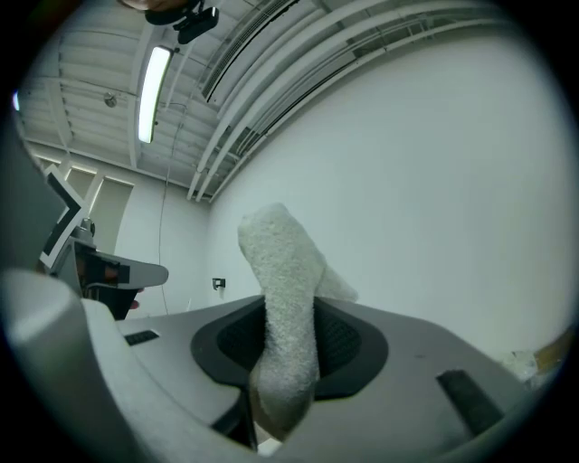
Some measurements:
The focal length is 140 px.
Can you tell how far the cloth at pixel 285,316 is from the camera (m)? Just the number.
0.082
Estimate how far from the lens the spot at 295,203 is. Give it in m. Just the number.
0.919
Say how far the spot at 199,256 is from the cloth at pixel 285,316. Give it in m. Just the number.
2.749
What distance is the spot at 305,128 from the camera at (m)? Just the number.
1.033
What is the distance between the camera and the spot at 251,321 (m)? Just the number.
0.075
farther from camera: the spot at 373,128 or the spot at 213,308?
spot at 373,128
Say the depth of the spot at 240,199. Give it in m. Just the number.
1.599
